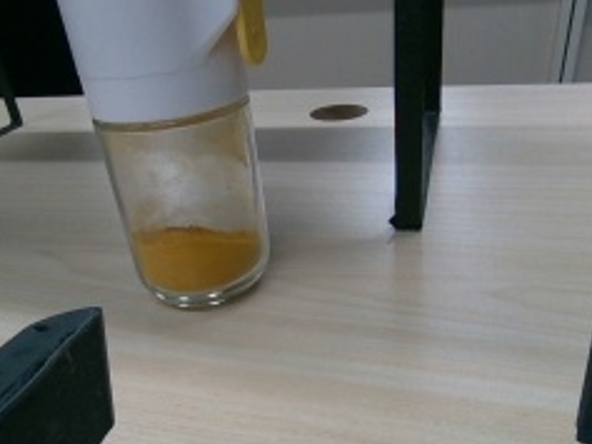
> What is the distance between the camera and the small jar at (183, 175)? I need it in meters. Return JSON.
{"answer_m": 0.22}
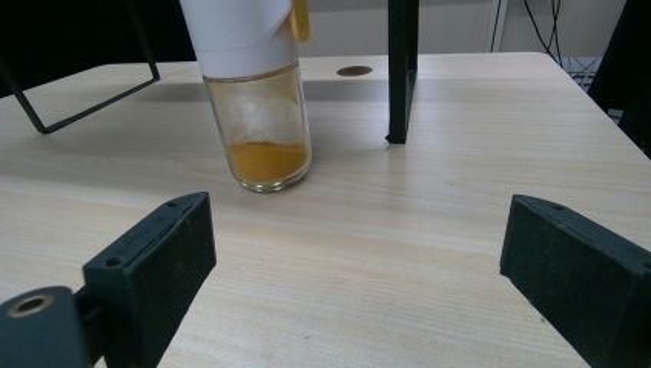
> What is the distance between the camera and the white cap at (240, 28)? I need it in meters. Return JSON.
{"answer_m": 0.19}
